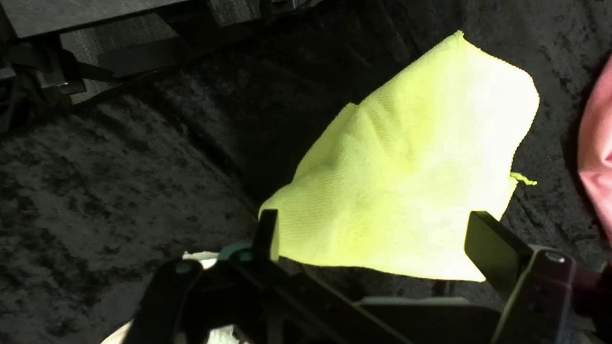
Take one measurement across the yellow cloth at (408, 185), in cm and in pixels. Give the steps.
Physical size ≈ 17.0 cm
Edge pixels: (358, 266), (490, 56)
Apparent size = √((490 − 358)² + (266 − 56)²) = 248 px
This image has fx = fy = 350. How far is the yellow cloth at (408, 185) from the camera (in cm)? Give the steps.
Depth = focal length × physical size ÷ apparent size = 350 × 17.0 ÷ 248 = 24.0 cm
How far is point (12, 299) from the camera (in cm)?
24.5
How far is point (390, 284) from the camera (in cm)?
28.1
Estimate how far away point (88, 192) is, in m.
0.240
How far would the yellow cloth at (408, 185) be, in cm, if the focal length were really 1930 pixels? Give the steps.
Depth = focal length × physical size ÷ apparent size = 1930 × 17.0 ÷ 248 = 132.3 cm
